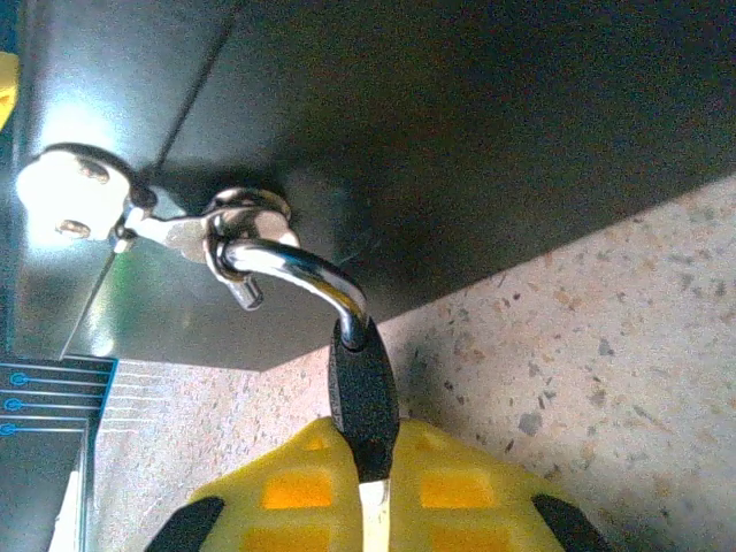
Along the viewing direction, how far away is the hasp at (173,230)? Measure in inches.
roughly 2.9 in
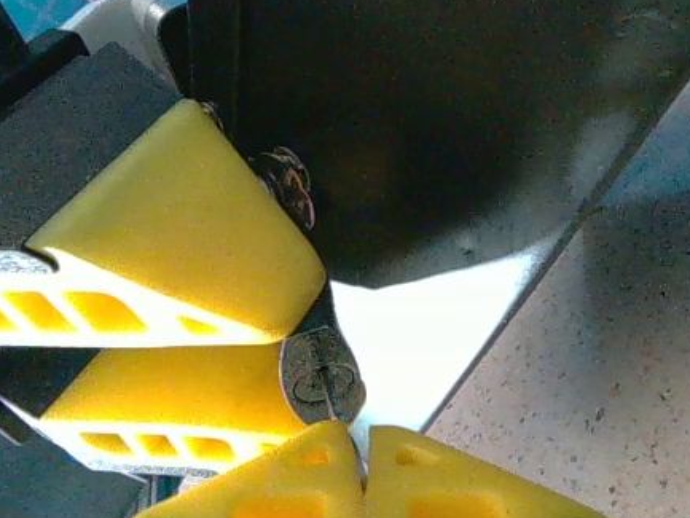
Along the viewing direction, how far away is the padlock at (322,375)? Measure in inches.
roughly 4.2 in
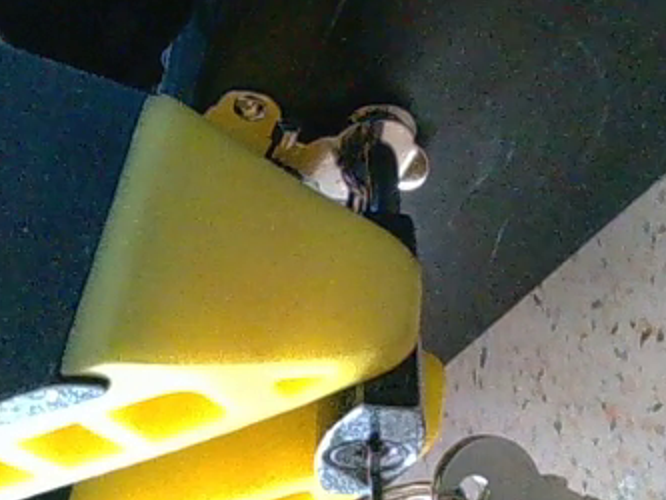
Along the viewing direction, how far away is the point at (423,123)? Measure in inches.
roughly 5.0 in
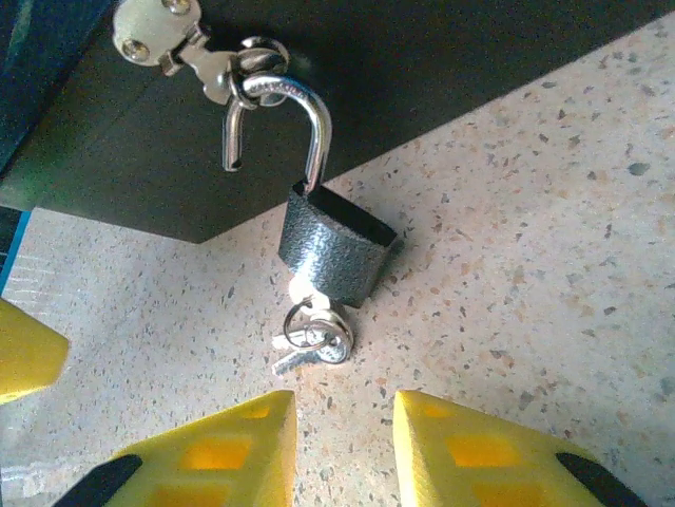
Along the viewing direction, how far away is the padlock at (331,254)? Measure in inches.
roughly 4.4 in
